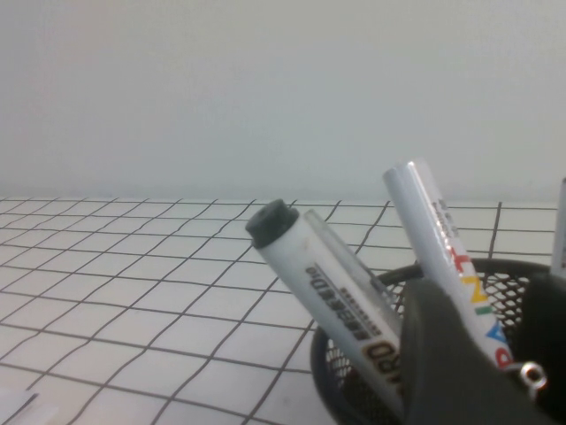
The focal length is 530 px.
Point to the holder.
(349,375)
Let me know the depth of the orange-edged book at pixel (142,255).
Not visible.
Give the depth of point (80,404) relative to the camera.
317 millimetres.
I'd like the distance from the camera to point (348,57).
490 millimetres.
